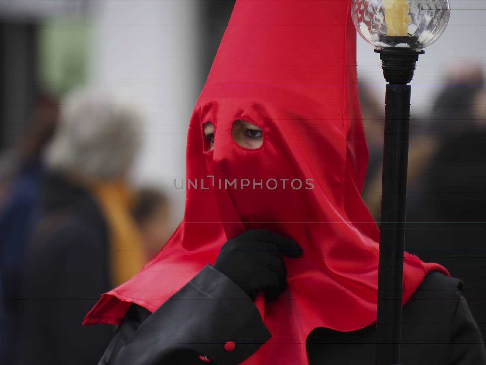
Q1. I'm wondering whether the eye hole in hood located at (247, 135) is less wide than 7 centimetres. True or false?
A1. True

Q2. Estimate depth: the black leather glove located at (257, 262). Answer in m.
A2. 1.196 metres

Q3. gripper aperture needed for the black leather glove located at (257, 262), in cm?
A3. 9.4 centimetres

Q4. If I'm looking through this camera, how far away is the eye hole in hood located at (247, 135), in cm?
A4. 118.9 centimetres

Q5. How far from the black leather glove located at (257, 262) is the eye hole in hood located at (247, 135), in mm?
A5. 175 millimetres

